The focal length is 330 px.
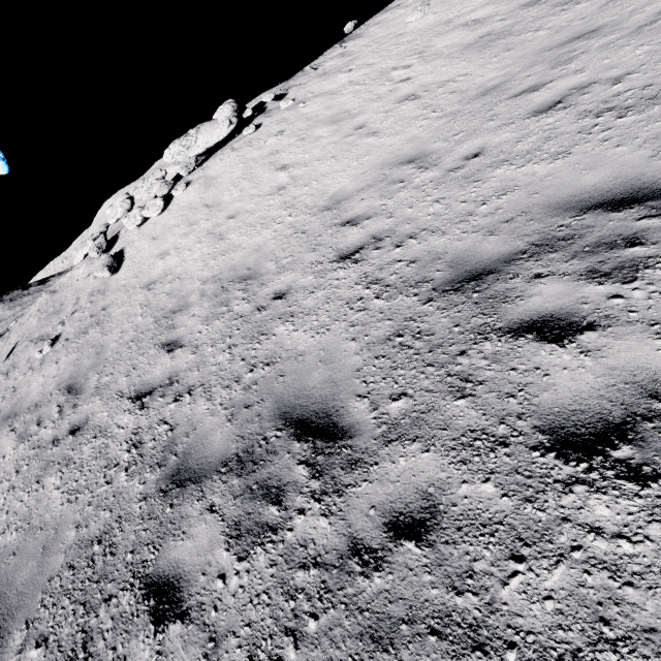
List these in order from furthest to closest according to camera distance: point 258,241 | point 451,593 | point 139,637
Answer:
1. point 258,241
2. point 139,637
3. point 451,593

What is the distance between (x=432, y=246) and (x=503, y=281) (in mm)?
1369

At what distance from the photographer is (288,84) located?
46.3 ft

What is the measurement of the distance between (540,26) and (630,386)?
32.2 ft

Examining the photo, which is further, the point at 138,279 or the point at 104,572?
the point at 138,279

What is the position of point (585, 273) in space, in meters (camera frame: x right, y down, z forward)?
(2.43, -0.55, 3.15)

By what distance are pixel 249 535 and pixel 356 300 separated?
10.1ft

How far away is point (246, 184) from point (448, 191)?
628cm

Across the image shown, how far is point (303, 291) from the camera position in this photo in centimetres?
545

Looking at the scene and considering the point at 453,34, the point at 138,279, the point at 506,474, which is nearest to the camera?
the point at 506,474

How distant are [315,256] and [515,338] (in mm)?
3829

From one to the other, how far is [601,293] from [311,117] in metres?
10.3

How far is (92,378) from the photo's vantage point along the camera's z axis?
21.5 feet

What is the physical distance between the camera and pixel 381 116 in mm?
8594

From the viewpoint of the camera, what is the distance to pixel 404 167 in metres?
6.68

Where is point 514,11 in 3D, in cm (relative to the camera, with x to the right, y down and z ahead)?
(491, -849, 880)

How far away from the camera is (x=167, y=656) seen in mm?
2553

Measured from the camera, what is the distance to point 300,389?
4.00m

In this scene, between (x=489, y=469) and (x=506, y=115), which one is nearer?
(x=489, y=469)

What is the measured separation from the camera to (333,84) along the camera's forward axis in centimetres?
1133

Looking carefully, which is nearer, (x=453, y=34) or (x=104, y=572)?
(x=104, y=572)

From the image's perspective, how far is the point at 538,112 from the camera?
18.3ft

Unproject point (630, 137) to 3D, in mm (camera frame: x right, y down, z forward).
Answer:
(3759, -2413, 4141)
